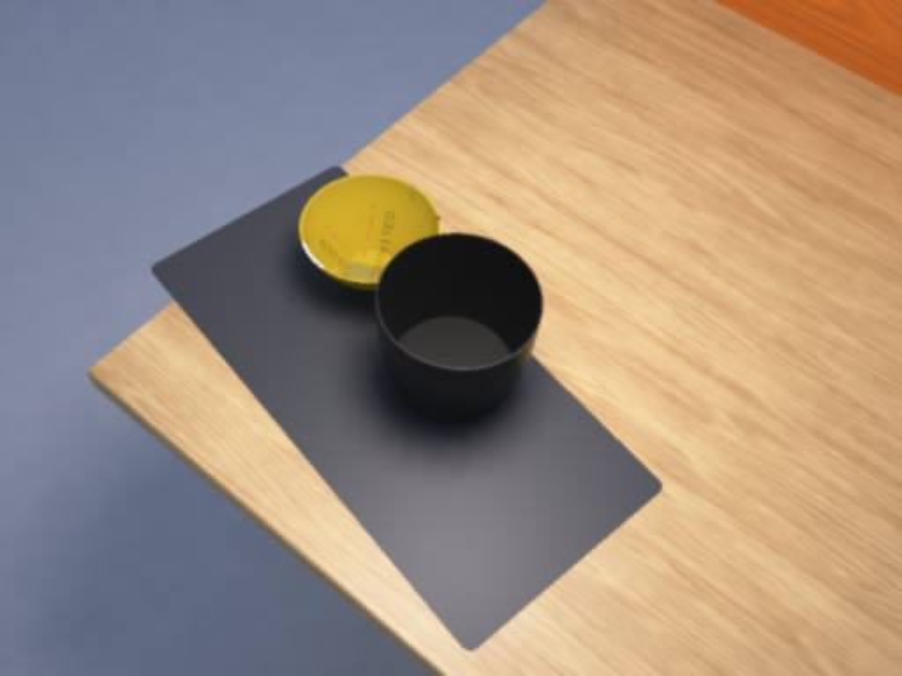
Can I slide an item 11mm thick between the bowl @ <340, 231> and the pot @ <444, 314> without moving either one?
no
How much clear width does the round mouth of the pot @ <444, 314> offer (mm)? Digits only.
135
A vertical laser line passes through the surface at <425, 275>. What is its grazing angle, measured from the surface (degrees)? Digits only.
4
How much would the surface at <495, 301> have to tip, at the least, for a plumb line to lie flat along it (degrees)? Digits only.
8
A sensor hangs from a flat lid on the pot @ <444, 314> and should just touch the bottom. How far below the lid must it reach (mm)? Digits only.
109
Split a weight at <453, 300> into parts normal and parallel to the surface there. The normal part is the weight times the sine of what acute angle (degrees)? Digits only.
10
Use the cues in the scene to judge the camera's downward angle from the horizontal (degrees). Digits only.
57
